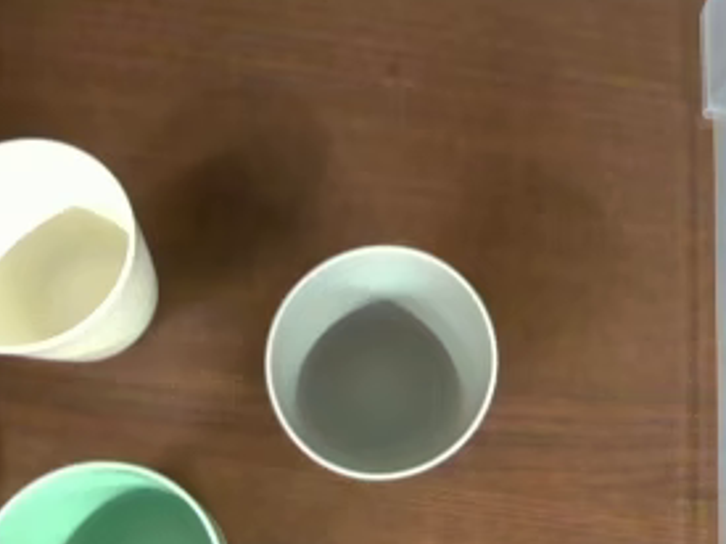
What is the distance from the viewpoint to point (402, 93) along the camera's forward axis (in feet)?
1.333

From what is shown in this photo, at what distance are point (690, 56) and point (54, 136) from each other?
0.308m

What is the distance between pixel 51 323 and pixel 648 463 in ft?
0.845

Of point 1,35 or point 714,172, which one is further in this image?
point 1,35

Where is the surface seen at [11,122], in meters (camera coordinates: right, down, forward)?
(-0.163, -0.070, 0.406)

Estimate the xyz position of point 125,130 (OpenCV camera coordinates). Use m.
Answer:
(-0.110, -0.066, 0.404)

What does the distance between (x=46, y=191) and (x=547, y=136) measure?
0.221m

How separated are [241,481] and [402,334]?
0.295ft

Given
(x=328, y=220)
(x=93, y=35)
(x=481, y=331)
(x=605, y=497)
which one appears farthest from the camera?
(x=93, y=35)

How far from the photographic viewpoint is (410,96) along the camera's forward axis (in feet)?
1.331

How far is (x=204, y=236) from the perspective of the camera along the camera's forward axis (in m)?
0.389

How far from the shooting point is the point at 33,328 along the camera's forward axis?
35.8 centimetres

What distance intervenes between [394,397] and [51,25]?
0.245 meters

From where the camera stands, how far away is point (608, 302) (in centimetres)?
37.8

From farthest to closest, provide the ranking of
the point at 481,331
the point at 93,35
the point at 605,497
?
the point at 93,35
the point at 605,497
the point at 481,331

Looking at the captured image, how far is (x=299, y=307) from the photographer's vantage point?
11.95 inches

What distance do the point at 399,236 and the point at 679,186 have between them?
133mm

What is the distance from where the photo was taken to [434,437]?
0.351m

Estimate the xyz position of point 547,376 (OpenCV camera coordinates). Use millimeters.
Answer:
(80, 45, 370)

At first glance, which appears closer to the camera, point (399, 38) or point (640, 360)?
point (640, 360)

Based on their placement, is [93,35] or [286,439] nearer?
[286,439]

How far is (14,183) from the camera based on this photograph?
325 mm

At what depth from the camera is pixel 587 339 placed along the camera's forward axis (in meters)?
0.373
